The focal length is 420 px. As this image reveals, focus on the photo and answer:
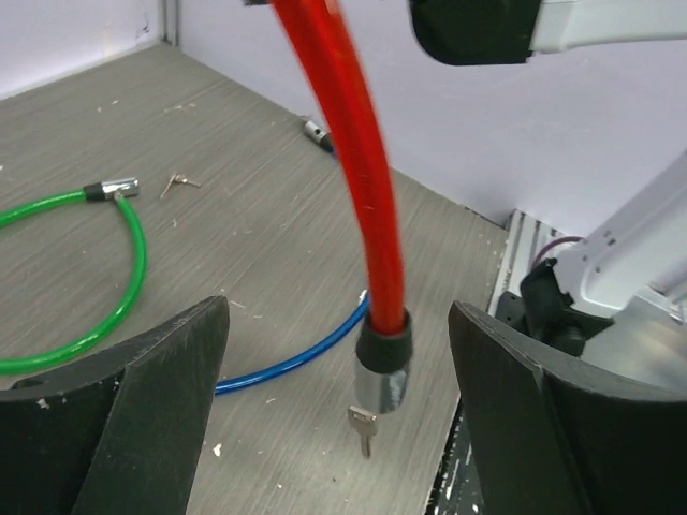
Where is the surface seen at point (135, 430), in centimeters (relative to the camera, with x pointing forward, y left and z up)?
(8.2, 4.1, -3.4)

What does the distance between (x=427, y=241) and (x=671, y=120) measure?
0.37 metres

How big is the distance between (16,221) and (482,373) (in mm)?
526

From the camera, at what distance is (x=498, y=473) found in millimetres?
102

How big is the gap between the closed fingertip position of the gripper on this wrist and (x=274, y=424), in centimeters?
29.2

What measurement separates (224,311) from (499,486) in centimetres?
9.7

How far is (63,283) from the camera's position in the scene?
1.396ft

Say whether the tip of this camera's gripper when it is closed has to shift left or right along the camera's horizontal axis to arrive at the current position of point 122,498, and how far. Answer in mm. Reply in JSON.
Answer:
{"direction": "left", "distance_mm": 40}

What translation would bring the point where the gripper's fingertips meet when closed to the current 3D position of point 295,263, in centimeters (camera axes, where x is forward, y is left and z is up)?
(37.9, 5.8, 1.2)

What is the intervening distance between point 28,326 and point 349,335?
1.041 feet

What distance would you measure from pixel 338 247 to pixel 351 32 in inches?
14.21

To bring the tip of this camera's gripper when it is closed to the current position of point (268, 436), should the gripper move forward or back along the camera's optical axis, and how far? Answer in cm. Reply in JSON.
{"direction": "forward", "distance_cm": 24.1}

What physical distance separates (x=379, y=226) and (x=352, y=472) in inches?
13.41

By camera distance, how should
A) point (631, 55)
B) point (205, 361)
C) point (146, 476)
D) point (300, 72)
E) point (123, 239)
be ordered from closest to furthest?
point (146, 476) → point (205, 361) → point (123, 239) → point (631, 55) → point (300, 72)

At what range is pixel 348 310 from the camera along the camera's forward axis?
505 mm

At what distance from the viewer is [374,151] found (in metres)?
0.11

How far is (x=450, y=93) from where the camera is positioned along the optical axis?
26.27 inches

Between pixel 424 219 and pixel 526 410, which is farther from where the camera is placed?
pixel 424 219

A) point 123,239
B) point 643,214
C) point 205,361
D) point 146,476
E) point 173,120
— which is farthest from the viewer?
point 173,120

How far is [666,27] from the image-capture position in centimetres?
21.5

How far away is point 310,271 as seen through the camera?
52.6cm

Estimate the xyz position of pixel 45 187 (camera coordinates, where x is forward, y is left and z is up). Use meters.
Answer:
(0.493, 0.353, 0.086)

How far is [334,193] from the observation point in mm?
633

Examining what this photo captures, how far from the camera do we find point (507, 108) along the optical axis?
2.125ft

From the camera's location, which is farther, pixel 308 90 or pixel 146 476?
pixel 308 90

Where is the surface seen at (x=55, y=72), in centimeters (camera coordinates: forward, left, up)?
(63.1, 43.7, 28.4)

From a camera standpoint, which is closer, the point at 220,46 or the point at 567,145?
the point at 567,145
